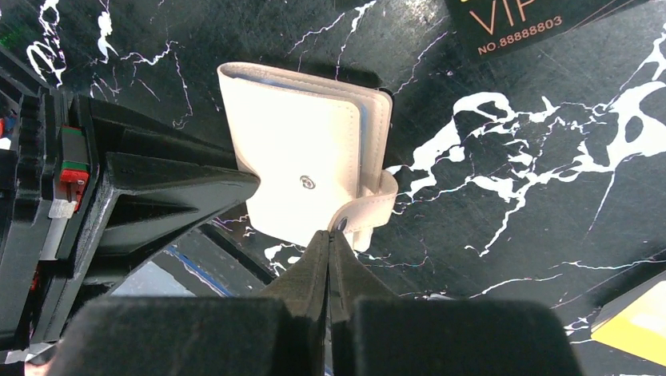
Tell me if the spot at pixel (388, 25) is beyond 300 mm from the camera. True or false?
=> False
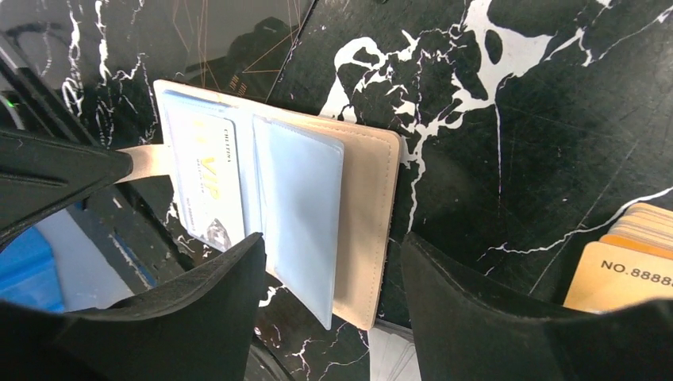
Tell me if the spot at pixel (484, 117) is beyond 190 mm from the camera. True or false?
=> False
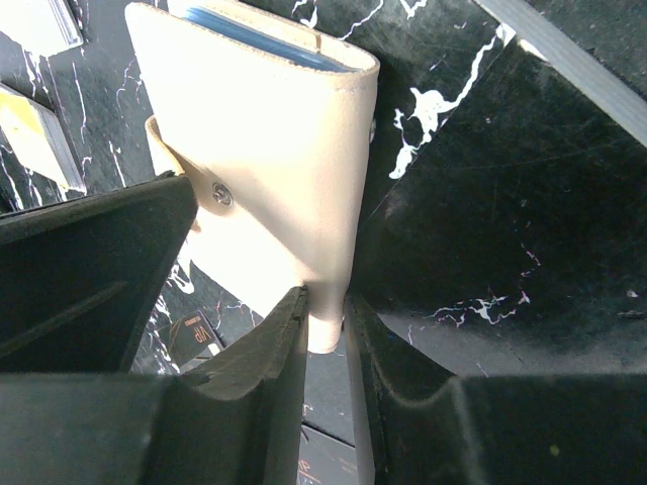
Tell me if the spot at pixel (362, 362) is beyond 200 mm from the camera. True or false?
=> False
